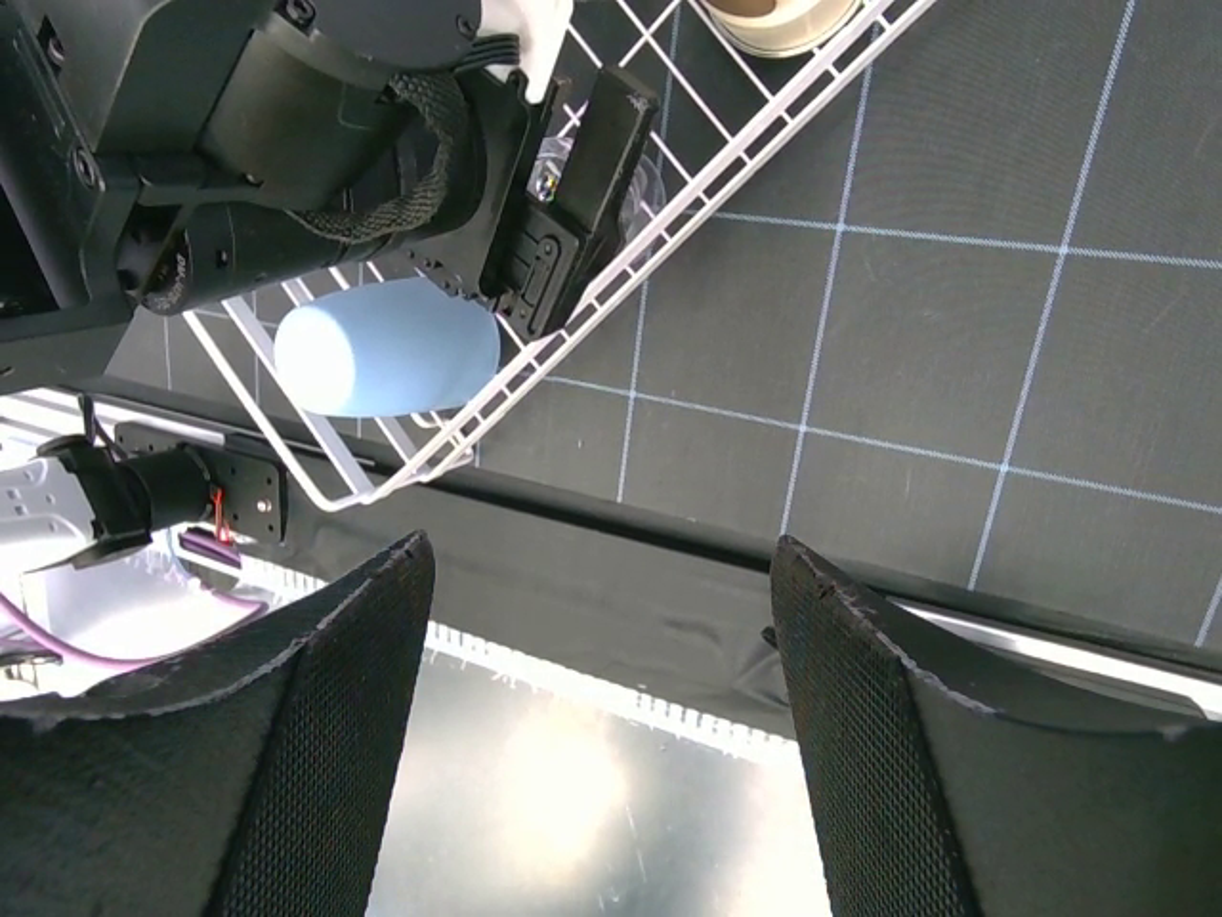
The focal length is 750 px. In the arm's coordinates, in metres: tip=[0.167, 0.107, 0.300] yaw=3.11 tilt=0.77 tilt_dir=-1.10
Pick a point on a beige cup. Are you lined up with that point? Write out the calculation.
Beige cup: at (799, 37)
Where the gripper would land if lowered vertically: (834, 387)
Error right in the picture ~ -0.014 m
Error up in the picture ~ 0.159 m
Picture right, in the arm's axes = (cos(yaw), sin(yaw)) = (cos(3.11), sin(3.11)) = (-1.000, 0.032)
Picture up, in the arm's axes = (-sin(yaw), cos(yaw)) = (-0.032, -1.000)
Move = error right * picture right + error up * picture up = -0.014 * (-1.000, 0.032) + 0.159 * (-0.032, -1.000) = (0.009, -0.159) m
Goal = tip + move = (0.167, 0.107) + (0.009, -0.159) = (0.176, -0.052) m
Length of the move = sqrt(0.009**2 + (-0.159)**2) = 0.159 m
Lined up (within 0.02 m)? 0.159 >= 0.02, so no
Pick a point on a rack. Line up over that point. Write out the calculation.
Rack: at (791, 90)
Where the gripper would land if lowered vertically: (834, 387)
Error right in the picture ~ -0.007 m
Error up in the picture ~ 0.127 m
Picture right, in the arm's axes = (cos(yaw), sin(yaw)) = (cos(3.11), sin(3.11)) = (-1.000, 0.032)
Picture up, in the arm's axes = (-sin(yaw), cos(yaw)) = (-0.032, -1.000)
Move = error right * picture right + error up * picture up = -0.007 * (-1.000, 0.032) + 0.127 * (-0.032, -1.000) = (0.003, -0.127) m
Goal = tip + move = (0.167, 0.107) + (0.003, -0.127) = (0.170, -0.020) m
Length of the move = sqrt(0.003**2 + (-0.127)**2) = 0.127 m
Lined up before moving (within 0.02 m)? 0.127 >= 0.02, so no
